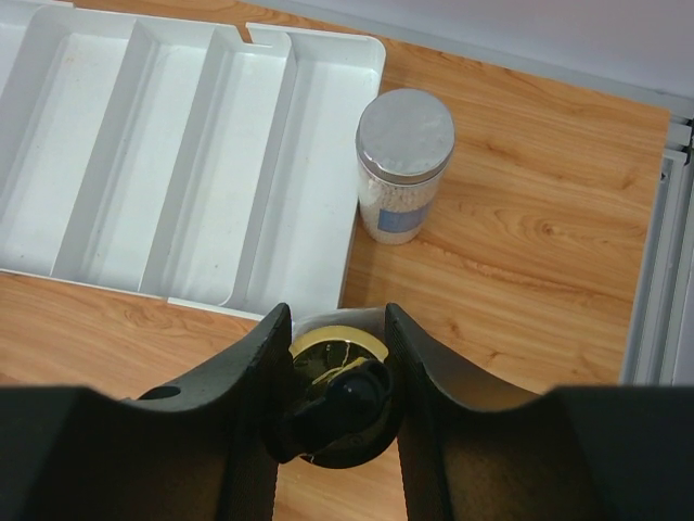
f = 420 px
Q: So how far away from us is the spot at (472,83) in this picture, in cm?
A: approximately 41.2 cm
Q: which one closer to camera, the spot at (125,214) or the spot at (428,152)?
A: the spot at (428,152)
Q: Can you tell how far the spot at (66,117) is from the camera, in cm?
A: approximately 42.0 cm
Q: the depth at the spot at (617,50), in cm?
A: approximately 39.1 cm
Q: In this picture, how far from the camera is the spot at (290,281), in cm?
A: approximately 37.5 cm
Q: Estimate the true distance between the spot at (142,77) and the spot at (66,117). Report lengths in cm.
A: approximately 8.6 cm
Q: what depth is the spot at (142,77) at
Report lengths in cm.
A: approximately 42.5 cm
